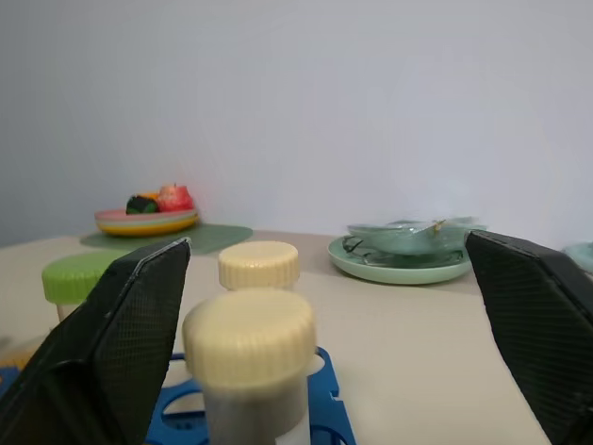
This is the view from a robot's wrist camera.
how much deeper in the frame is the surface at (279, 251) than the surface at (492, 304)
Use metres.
About 0.056 m.
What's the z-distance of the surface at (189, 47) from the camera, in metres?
About 0.771 m.
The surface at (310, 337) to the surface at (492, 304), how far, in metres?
About 0.043 m.
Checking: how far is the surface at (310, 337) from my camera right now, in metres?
About 0.092 m.
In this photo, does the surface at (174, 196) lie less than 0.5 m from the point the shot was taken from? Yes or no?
No.
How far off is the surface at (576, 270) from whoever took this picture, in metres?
About 0.069 m.
